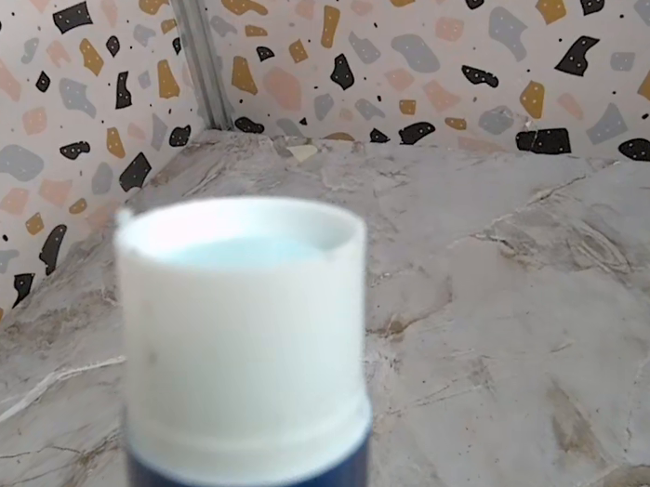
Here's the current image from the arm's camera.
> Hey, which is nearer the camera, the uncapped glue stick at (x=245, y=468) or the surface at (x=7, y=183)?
uncapped glue stick at (x=245, y=468)
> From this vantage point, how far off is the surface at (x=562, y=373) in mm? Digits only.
455
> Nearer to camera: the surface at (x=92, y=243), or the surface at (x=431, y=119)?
surface at (x=92, y=243)
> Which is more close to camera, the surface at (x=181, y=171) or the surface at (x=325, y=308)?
surface at (x=325, y=308)
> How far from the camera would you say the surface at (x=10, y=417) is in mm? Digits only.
493
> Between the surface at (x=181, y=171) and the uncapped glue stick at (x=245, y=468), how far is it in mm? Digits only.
740
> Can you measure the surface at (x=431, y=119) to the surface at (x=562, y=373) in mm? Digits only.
401
